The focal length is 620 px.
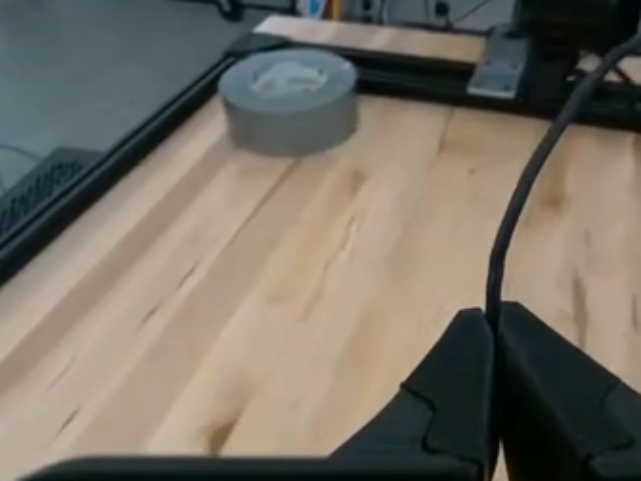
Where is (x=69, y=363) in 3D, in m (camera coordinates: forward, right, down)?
(0.450, -0.164, 0.082)

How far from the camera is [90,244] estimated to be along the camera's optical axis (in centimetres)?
54.2

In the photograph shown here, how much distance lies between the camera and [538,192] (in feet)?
1.768

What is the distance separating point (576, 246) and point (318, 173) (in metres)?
0.246

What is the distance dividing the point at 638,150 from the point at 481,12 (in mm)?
2215

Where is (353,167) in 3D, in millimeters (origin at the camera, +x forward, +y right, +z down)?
(592, 33, -69)

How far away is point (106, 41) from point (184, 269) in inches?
95.15

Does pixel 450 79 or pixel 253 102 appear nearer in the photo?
pixel 253 102

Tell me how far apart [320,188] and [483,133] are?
7.23 inches

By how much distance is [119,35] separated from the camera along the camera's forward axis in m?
2.683

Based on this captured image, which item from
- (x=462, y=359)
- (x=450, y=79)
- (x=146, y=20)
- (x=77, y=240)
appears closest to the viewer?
(x=462, y=359)

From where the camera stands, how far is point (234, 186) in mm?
587

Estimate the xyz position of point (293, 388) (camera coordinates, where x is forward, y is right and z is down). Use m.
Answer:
(0.412, -0.016, 0.095)

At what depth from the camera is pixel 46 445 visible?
0.404 metres

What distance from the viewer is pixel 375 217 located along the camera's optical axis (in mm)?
535

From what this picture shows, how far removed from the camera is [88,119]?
2.189 m

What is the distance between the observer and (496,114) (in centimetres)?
64.4

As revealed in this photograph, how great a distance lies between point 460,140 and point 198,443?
0.378m

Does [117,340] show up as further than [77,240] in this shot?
No

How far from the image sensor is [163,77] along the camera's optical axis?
2387 millimetres

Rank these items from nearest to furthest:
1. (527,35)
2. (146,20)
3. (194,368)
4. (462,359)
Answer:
(462,359)
(194,368)
(527,35)
(146,20)

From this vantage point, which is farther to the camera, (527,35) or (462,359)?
(527,35)

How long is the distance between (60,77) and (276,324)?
2.264m
